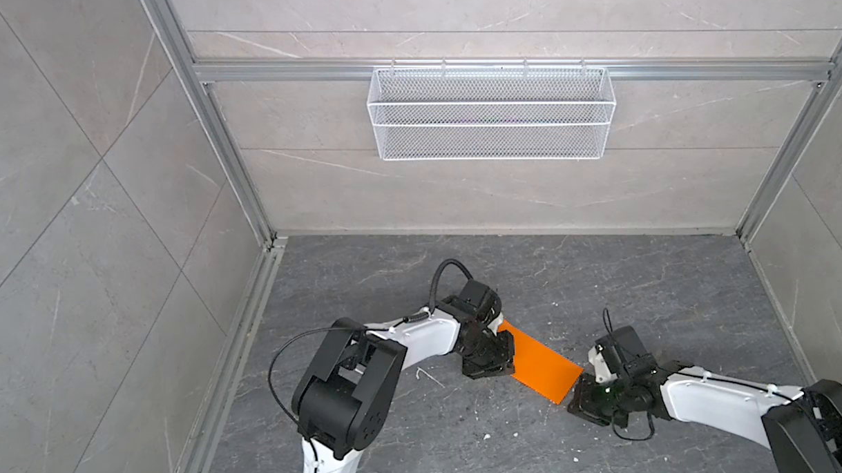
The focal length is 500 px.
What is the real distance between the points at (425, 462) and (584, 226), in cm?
69.8
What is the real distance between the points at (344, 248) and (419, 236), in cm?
18.2
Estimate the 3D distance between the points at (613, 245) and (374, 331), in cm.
76.8
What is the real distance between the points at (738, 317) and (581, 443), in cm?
46.6
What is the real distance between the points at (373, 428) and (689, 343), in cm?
72.1
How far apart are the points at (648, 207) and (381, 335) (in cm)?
84.7
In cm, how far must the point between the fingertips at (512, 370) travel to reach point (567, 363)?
11.4
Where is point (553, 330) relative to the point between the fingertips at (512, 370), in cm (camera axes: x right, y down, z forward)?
9.0, -7.2, 6.4
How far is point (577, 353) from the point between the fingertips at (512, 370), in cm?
13.9
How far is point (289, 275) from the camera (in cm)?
115.5
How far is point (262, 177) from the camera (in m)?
1.151
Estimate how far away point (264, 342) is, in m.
1.038
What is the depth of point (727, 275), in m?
1.159
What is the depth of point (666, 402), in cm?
66.7
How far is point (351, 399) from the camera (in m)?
0.554
